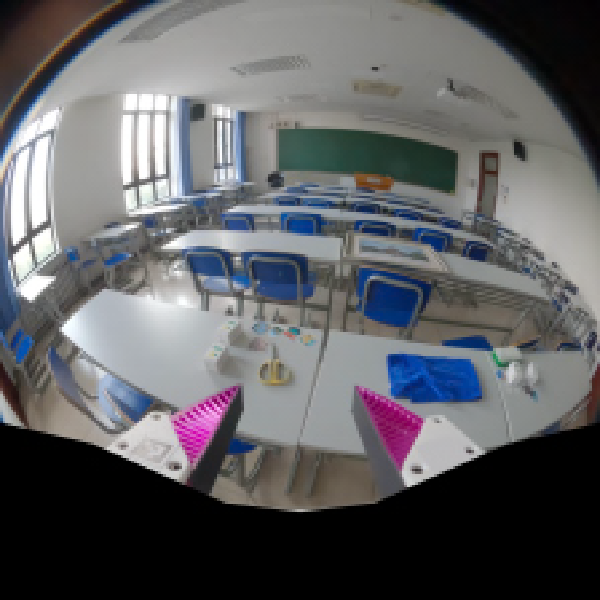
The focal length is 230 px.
Can the camera see the grey-white table right now? Format: JSON
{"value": true}

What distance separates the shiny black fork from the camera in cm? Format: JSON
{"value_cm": null}

Locate the green chalkboard and estimate the distance from the camera (cm). Format: JSON
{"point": [368, 156], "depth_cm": 563}

